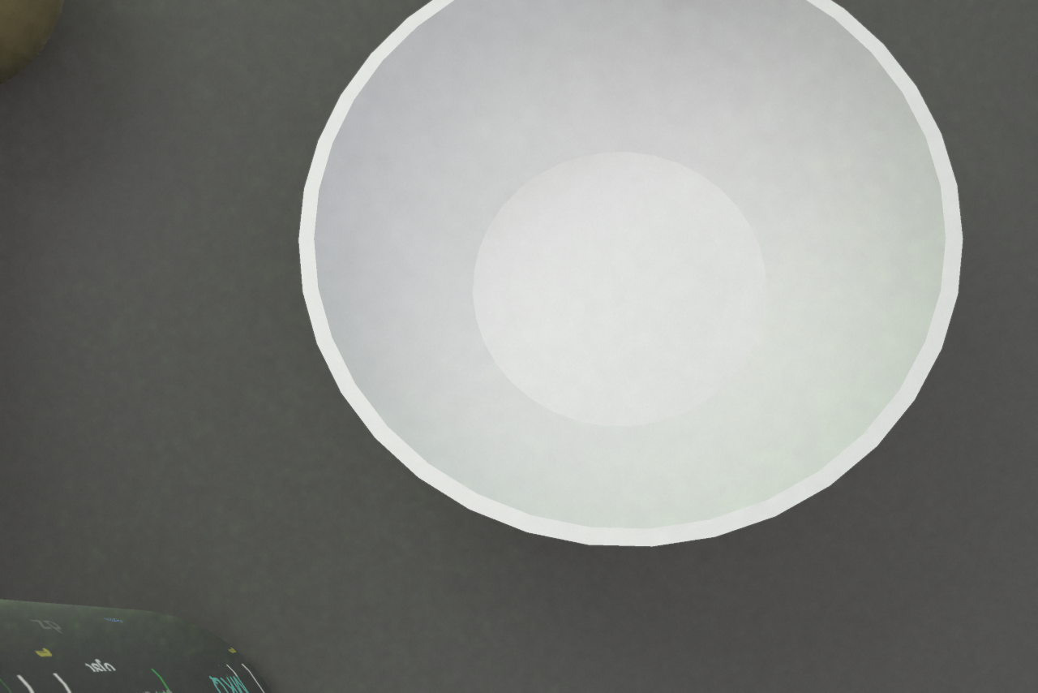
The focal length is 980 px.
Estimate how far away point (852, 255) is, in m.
0.204
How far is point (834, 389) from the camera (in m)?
0.193
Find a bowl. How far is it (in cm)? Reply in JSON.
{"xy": [630, 257], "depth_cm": 22.4}
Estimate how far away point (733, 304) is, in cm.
21.9
